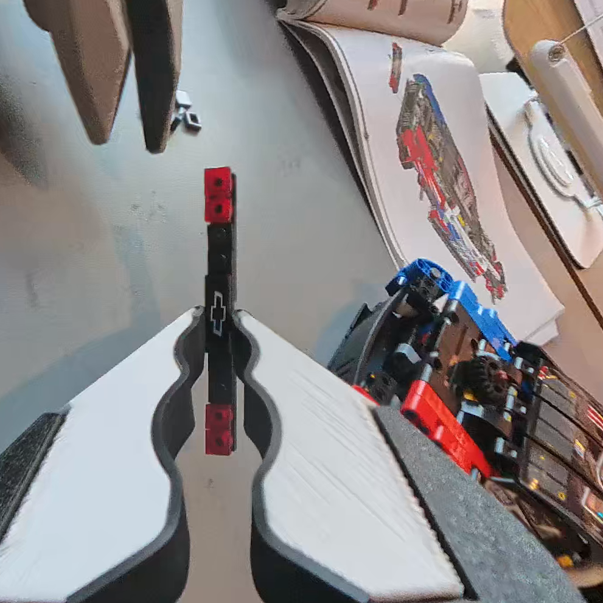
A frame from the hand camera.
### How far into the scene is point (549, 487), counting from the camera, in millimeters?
197 mm

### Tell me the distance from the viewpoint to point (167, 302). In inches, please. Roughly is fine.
7 in

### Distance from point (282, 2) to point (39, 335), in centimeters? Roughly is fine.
30 cm

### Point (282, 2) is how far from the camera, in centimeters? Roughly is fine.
35 cm

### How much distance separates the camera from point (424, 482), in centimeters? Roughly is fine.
8 cm

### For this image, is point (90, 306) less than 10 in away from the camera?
yes

